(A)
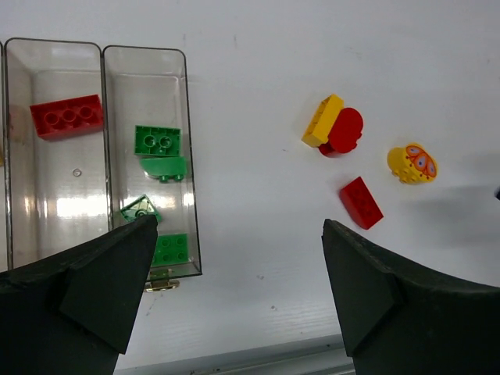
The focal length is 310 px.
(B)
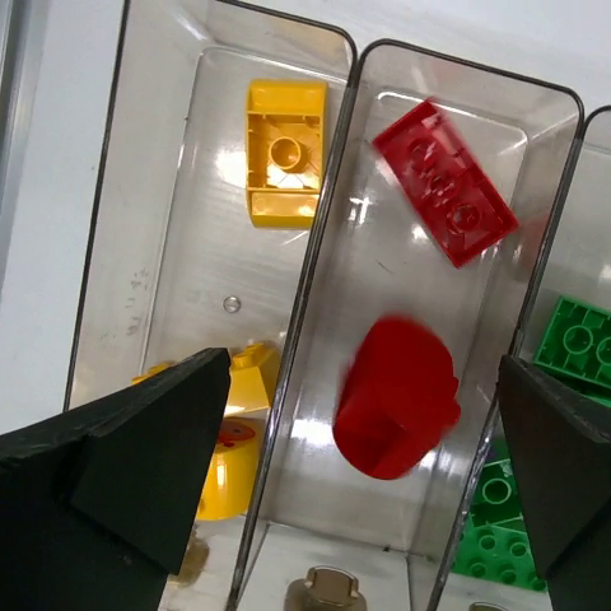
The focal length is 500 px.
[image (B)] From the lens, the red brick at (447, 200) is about 21 cm away.
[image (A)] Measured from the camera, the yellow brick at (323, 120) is 38 cm away.
